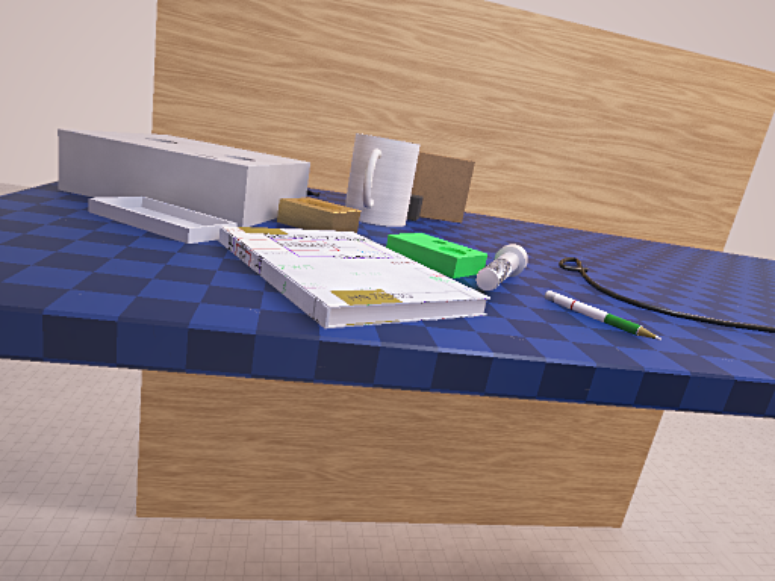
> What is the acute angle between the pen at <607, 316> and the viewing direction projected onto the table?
43°
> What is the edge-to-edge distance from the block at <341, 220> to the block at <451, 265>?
6.9 centimeters
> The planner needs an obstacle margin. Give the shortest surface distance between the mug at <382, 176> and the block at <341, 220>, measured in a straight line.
4.6 centimeters
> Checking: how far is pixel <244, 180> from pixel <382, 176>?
21.1 centimeters
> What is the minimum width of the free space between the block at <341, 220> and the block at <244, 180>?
0.9 centimeters
